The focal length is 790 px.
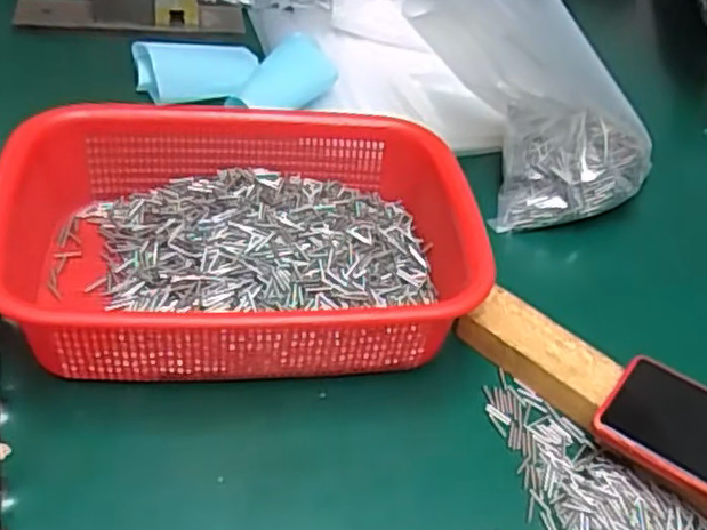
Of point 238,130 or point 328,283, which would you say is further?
point 238,130

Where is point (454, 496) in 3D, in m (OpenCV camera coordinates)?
(0.055, 0.128, 0.425)

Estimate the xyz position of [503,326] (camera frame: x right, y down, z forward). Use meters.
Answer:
(0.096, 0.040, 0.502)

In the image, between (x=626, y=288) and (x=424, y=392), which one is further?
(x=626, y=288)

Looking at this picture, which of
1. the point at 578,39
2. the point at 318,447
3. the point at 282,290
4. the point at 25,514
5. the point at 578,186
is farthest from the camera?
the point at 578,186

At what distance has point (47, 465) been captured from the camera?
0.414 metres

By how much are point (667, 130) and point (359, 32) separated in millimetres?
351

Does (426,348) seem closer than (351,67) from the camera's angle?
Yes

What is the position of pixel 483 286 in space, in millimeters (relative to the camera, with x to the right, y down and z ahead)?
(74, 13, 446)

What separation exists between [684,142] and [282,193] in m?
0.481

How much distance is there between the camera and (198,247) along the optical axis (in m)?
0.515

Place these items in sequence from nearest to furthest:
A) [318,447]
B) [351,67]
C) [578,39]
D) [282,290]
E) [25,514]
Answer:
[25,514] → [318,447] → [282,290] → [578,39] → [351,67]

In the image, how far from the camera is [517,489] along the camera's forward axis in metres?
0.433

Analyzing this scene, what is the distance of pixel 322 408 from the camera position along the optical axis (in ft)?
1.518

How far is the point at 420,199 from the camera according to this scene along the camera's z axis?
0.575 metres

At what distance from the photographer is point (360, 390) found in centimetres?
47.8

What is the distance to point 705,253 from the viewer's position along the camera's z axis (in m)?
0.733

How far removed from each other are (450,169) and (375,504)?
0.232 m

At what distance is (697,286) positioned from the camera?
27.92 inches

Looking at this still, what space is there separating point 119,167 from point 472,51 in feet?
0.898

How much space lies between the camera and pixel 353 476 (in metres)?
0.429

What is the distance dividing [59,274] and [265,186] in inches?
5.94

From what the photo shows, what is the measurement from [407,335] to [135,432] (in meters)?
0.165
